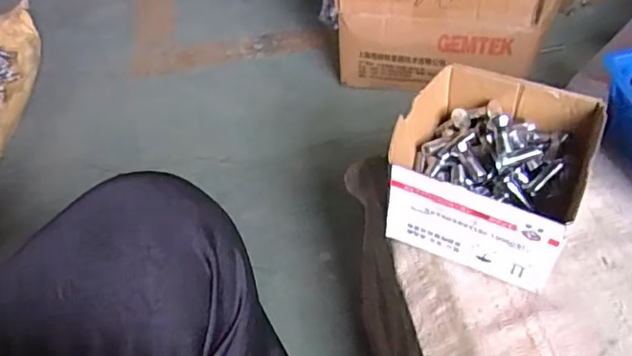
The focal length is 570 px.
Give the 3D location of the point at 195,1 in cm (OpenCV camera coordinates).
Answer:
(-31.6, -46.5, 150.6)

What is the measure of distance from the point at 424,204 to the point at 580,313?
0.14m

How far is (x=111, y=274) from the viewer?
1.104 feet

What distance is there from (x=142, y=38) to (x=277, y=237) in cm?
71.2

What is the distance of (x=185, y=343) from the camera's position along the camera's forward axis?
0.35m

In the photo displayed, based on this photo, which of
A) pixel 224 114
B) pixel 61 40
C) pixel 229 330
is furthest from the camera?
pixel 61 40

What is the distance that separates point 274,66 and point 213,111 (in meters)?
0.19

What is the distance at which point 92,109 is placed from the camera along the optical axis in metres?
1.14

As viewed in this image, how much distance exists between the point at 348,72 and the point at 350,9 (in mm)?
134

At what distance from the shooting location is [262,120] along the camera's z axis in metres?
1.11

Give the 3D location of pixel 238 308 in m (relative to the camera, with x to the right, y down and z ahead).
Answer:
(-0.052, 0.088, 0.387)

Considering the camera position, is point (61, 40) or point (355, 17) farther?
point (61, 40)

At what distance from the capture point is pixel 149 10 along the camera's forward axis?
149.0cm

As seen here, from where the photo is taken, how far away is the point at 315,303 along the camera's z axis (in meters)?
0.81

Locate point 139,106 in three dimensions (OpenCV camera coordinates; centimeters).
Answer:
(-36.0, -14.6, 116.6)

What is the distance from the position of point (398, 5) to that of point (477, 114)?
0.55 metres

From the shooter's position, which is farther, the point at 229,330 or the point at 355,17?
the point at 355,17

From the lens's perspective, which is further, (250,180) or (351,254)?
(250,180)

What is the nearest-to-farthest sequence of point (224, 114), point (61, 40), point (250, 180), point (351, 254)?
point (351, 254)
point (250, 180)
point (224, 114)
point (61, 40)

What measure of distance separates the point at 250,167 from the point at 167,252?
66.9 cm

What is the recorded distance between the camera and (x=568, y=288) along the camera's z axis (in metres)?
0.43

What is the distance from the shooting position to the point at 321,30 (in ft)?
4.27

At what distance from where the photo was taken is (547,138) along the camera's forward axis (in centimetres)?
49.2
